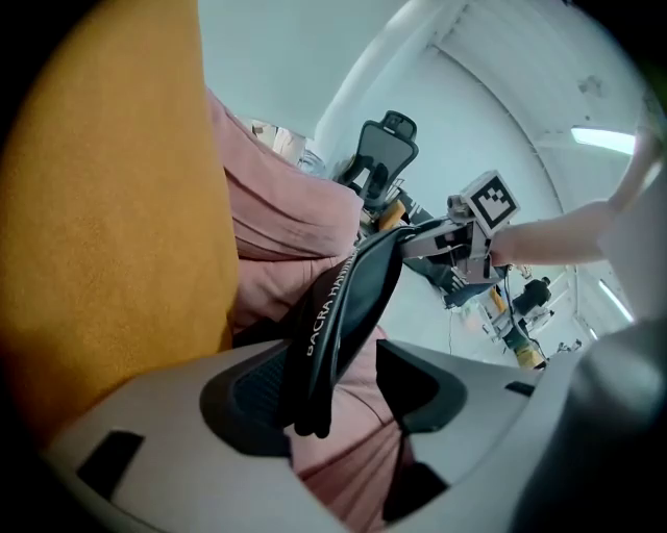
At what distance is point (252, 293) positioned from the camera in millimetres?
258

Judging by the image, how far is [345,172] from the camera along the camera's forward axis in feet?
4.156

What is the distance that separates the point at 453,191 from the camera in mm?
1739

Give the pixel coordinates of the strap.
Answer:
(353, 295)

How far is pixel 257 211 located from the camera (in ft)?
0.735

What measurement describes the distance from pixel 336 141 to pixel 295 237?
1201 millimetres

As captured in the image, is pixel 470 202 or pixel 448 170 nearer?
pixel 470 202

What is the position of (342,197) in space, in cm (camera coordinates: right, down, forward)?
(1.8, -15.0, 32.6)

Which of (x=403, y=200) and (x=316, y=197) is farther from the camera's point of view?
(x=403, y=200)

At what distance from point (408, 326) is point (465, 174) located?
6.947ft

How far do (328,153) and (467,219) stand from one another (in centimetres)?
127.6

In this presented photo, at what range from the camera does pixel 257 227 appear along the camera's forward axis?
0.776 ft

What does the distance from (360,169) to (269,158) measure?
116.8 centimetres

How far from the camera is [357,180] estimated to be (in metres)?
1.208

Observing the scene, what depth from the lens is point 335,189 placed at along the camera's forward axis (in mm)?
316

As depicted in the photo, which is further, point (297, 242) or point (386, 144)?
point (386, 144)

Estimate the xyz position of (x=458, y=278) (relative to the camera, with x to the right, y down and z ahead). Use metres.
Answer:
(1.634, 0.167, 1.752)

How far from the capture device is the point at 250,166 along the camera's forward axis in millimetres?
202
